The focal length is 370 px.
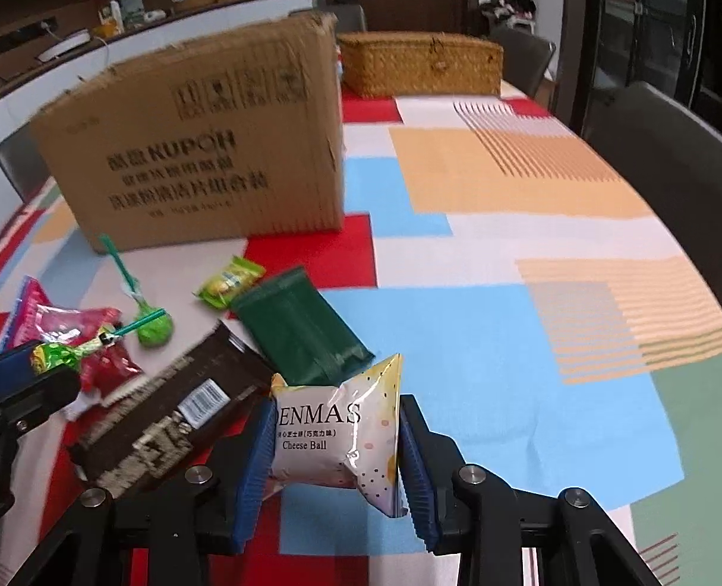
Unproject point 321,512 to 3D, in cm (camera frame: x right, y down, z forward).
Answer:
(-1.6, 9.6, 14.0)

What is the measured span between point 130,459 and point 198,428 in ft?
0.136

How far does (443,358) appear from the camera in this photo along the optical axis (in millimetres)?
195

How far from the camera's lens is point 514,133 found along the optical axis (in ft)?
1.353

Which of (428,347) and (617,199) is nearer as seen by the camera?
(428,347)

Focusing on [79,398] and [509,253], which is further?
[509,253]

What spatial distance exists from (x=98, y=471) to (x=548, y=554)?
0.194m

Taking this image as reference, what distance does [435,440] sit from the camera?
9.6 centimetres

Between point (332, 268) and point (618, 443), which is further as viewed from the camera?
point (332, 268)

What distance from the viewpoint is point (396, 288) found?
9.17 inches

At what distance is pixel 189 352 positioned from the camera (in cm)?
18.6

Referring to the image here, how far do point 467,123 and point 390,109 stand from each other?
111mm

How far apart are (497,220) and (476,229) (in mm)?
25

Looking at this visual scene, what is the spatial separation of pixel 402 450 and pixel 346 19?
1.813 metres

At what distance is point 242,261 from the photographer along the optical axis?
24.3 centimetres

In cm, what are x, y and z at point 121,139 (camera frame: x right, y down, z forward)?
(-16.1, -10.8, 19.6)

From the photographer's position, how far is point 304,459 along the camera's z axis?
0.103m

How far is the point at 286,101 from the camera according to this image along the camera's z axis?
0.192m

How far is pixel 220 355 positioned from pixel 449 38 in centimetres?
59.6

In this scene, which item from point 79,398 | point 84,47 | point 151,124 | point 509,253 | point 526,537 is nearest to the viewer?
point 526,537

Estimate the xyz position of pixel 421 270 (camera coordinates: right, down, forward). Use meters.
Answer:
(0.041, -0.015, 0.244)

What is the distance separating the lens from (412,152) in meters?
0.367

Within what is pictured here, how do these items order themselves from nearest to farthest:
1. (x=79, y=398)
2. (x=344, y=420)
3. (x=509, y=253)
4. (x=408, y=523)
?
1. (x=344, y=420)
2. (x=408, y=523)
3. (x=79, y=398)
4. (x=509, y=253)
